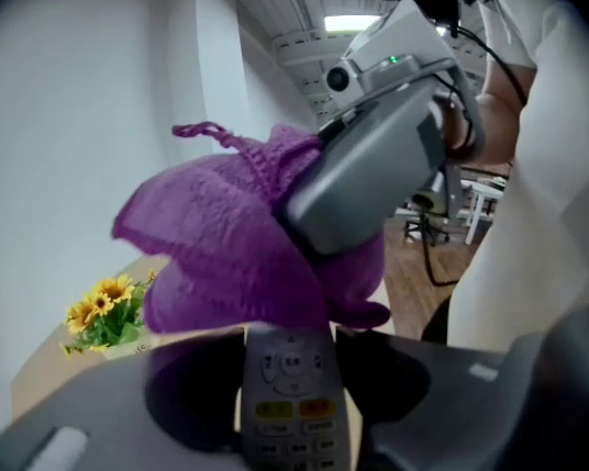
Tell me how far into the scene the remote control located at (292, 377) sits, measured from the camera. Answer in centimeters. From the lens, the remote control located at (292, 377) is about 5.4 centimeters away.
Taking depth into account, what's the distance between the remote control located at (292, 377) and the spot at pixel (167, 125)? Answer in centimeters. The actual distance between the remote control located at (292, 377) and the spot at pixel (167, 125) is close to 112.2 centimeters.
How far does the spot at pixel (167, 125) lie from the point of view of this shot? Answer in centimeters. Along the camera's viewing axis, the spot at pixel (167, 125) is 66.0 centimeters out.
Need depth of the spot at pixel (307, 365) from the camera. Answer in centimeters. The range from the camera to the spot at pixel (307, 365) is 5.8 centimeters.
For this image, is the camera closer to the spot at pixel (408, 329) or not, when compared with the spot at pixel (335, 351)? Yes or no? No
In three-dimensional space, how far apart are the spot at pixel (332, 383) and the spot at pixel (315, 109)? Answer in centimeters. The segment joining the spot at pixel (332, 383) and the spot at pixel (315, 109) has a length of 526.4 centimeters.
Give the depth of the spot at pixel (148, 159) relative to the camera. Answer in centimeters. The distance from the camera to the spot at pixel (148, 159) is 59.8 centimeters.
Could you estimate how far the spot at pixel (332, 383) is from the camera? Answer in centimeters. The distance between the camera and the spot at pixel (332, 383) comes out to 5.5 centimeters.
